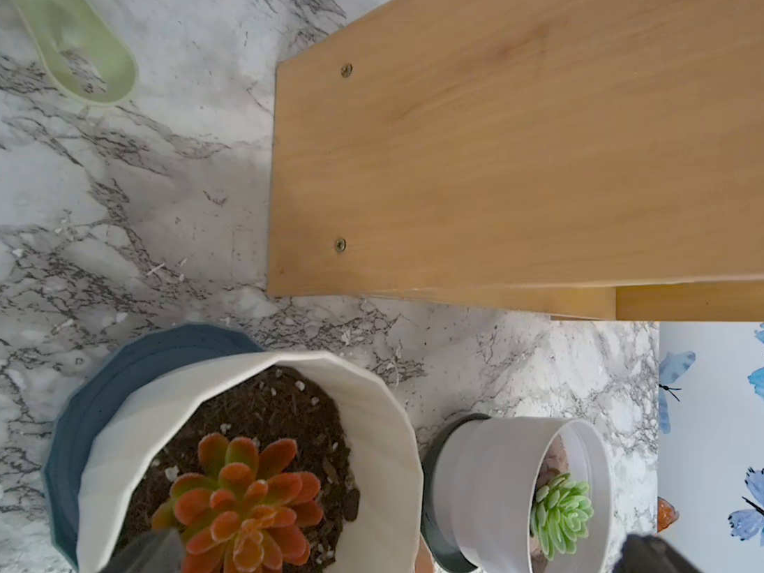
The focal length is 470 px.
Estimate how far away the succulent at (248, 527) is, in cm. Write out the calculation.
Actual size ≈ 6.4 cm
Edge pixels: (175, 480), (304, 563)
Size in pixels = √((304 - 175)² + (563 - 480)²) = 153 px
Depth = focal length · actual size / size in pixels = 470 · 6.4 / 153 = 19.7 cm
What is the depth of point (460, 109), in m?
0.22
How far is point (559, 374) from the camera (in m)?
0.57
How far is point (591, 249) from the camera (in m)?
0.18
